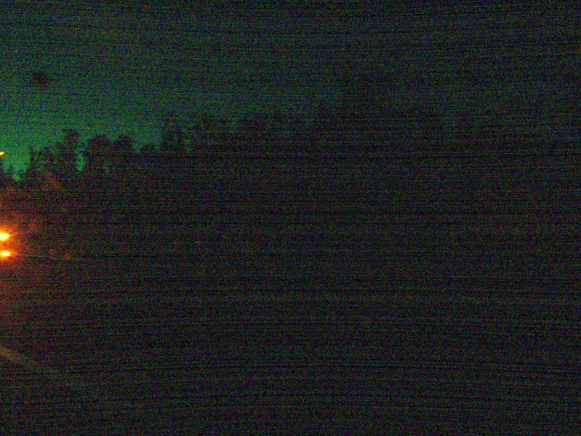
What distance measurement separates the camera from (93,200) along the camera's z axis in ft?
253

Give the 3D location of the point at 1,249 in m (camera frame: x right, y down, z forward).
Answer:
(-8.45, 0.88, 10.93)

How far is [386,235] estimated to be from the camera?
829 inches

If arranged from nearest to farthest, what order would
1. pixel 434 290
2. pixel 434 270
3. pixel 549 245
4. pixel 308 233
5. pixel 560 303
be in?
pixel 560 303, pixel 434 290, pixel 434 270, pixel 549 245, pixel 308 233

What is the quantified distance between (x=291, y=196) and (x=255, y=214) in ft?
31.8

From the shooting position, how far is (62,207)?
74733 mm

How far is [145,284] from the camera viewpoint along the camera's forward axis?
32.4 feet

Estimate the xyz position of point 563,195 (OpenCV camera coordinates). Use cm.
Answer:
(2687, -213, 3377)

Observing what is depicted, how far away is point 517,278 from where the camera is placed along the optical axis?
34.1 ft

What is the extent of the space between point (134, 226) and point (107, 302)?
61.6m

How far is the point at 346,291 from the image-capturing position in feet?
27.4

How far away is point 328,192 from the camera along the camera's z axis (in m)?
54.3

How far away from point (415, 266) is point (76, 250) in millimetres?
21393

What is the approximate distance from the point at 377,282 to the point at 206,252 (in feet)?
37.8

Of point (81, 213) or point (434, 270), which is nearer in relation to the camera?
point (434, 270)

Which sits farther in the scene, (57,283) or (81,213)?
(81,213)

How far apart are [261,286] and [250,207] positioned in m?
51.4

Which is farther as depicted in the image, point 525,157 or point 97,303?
point 525,157

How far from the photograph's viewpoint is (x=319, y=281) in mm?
10080

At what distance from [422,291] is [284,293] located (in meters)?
3.32

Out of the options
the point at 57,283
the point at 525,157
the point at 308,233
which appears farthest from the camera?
the point at 525,157

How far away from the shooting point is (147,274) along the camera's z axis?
472 inches

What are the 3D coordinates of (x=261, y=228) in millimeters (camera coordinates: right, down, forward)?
(-4669, 1692, 59181)
